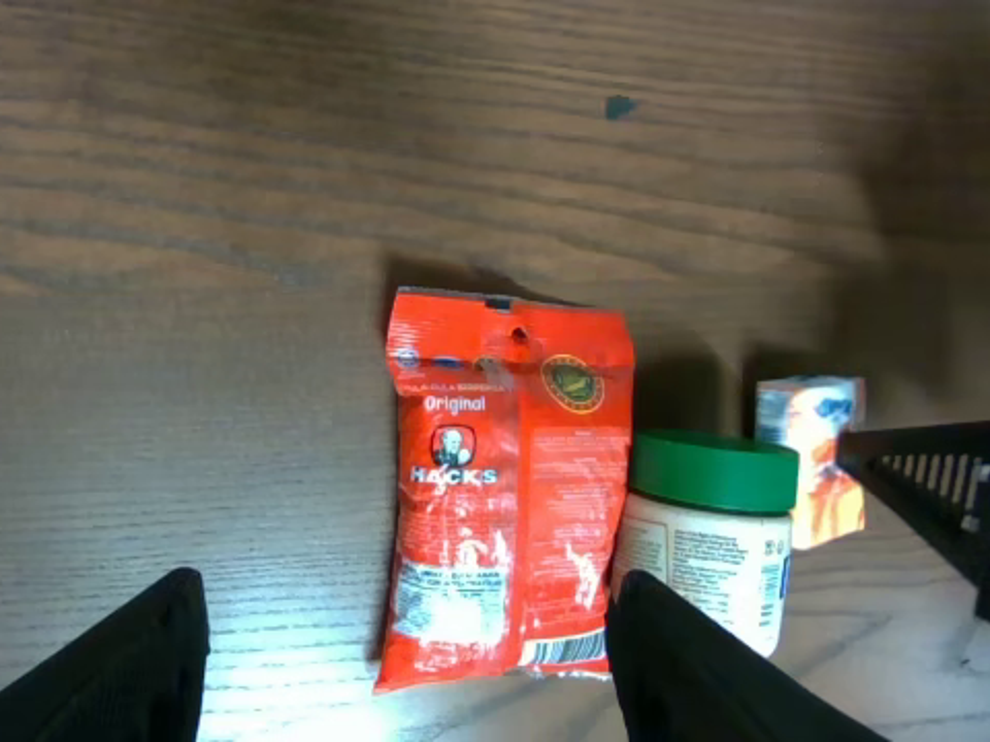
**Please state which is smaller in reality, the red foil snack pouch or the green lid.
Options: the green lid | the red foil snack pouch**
the green lid

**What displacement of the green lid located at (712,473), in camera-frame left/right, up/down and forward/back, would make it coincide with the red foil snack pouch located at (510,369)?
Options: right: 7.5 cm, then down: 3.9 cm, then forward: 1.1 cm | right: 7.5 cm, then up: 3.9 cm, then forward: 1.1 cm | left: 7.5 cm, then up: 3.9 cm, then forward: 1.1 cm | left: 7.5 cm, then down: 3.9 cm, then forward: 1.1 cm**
left: 7.5 cm, then up: 3.9 cm, then forward: 1.1 cm

